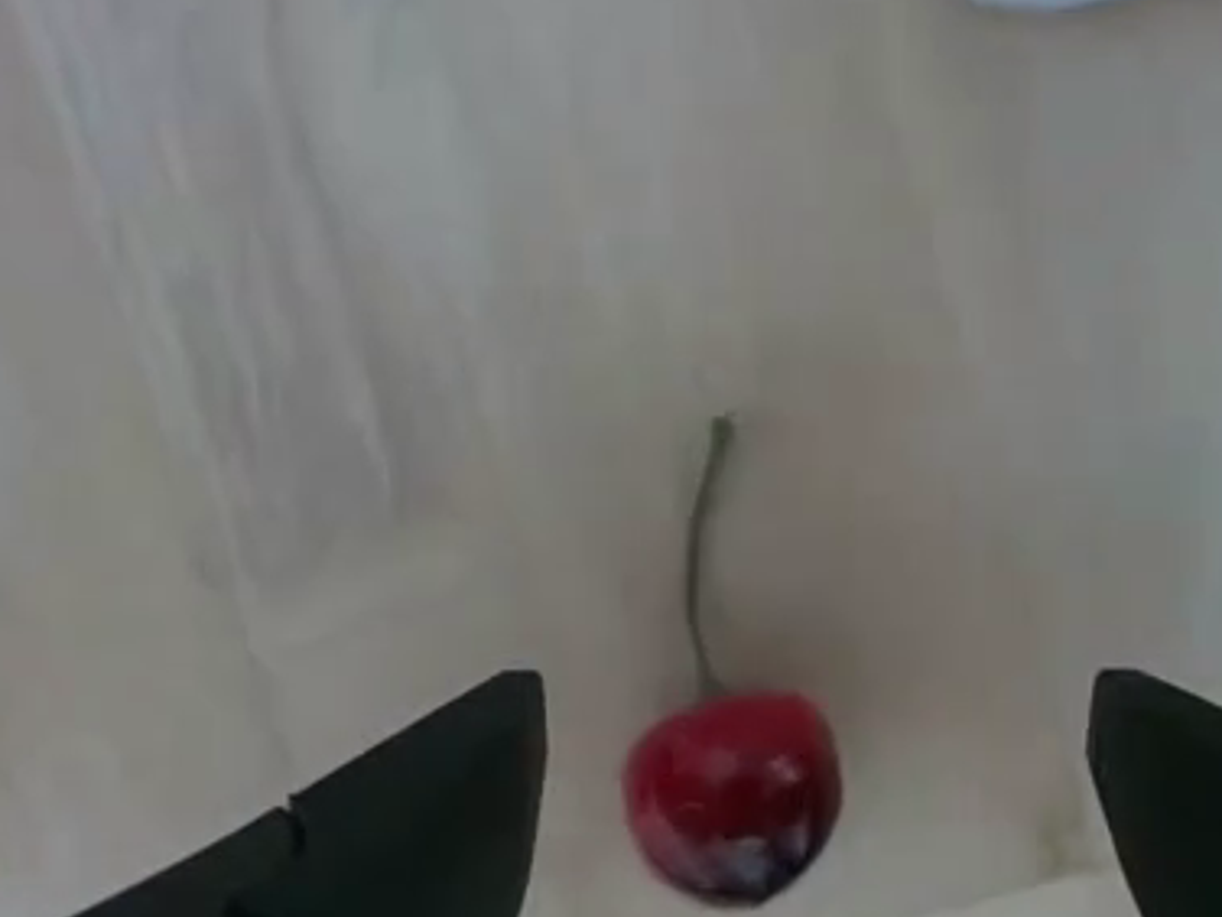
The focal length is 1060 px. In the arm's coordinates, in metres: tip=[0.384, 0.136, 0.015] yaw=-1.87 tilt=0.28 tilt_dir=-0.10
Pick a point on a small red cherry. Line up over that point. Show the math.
Small red cherry: at (732, 798)
Spot straight below the gripper: (827, 697)
Error right in the image ≈ -0.011 m
Error up in the image ≈ -0.010 m
Image right, in the arm's axes = (cos(yaw), sin(yaw)) = (cos(-1.87), sin(-1.87)) = (-0.295, -0.956)
Image up, in the arm's axes = (-sin(yaw), cos(yaw)) = (0.956, -0.295)
Move = error right × image right + error up × image up = -0.011 × (-0.295, -0.956) + (-0.010) × (0.956, -0.295) = (-0.006, 0.013) m
New position = tip + move = (0.384, 0.136) + (-0.006, 0.013) = (0.378, 0.149) m
Distance to move = √((-0.006)² + 0.013²) = 0.014 m
Lined up to begin with (within 0.02 m)? 0.014 < 0.02, so yes
